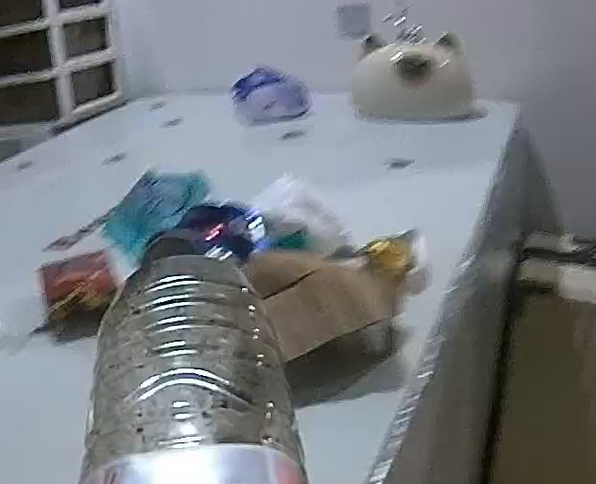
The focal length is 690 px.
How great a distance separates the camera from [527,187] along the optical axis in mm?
1120

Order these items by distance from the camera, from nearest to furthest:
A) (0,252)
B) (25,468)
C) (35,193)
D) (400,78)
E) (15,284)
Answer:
(25,468) < (15,284) < (0,252) < (35,193) < (400,78)

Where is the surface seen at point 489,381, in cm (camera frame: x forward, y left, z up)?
(84.6, -24.7, -16.8)

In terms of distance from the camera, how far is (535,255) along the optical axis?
1.033 metres

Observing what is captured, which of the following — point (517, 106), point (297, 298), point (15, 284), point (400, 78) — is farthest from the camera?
point (517, 106)

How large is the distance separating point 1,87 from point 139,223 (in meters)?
0.761

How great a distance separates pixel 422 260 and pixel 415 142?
1.162ft

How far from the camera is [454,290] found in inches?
18.74

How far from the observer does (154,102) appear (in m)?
1.255

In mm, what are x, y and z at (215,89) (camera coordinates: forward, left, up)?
(1275, 147, 292)

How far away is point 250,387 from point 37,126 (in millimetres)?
1120

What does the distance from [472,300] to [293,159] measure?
0.326 metres

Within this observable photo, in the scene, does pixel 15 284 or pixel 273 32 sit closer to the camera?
pixel 15 284

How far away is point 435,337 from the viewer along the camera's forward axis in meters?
0.417

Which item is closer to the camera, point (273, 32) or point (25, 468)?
point (25, 468)

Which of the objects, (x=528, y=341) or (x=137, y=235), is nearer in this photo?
(x=137, y=235)

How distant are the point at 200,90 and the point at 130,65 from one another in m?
0.158

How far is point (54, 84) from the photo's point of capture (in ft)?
3.721

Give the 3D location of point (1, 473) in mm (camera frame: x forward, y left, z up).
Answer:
(313, 151, -114)

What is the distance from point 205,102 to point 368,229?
0.674 metres

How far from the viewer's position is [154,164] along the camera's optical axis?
83.3 cm

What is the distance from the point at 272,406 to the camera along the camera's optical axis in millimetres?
149

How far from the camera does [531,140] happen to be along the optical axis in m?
1.091
